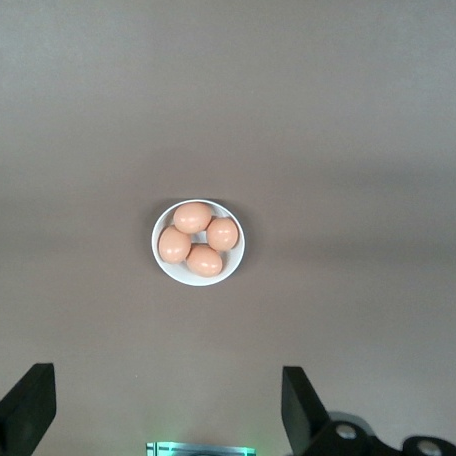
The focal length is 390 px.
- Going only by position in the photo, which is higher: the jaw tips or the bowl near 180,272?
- The bowl near 180,272.
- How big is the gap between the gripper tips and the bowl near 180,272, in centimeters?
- 35.6 cm.
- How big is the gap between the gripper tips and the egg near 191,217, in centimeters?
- 32.5 cm.
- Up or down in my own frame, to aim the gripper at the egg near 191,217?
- Up.
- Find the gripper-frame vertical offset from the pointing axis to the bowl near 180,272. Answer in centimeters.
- Down: 3.4 cm.
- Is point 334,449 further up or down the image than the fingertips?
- Down.
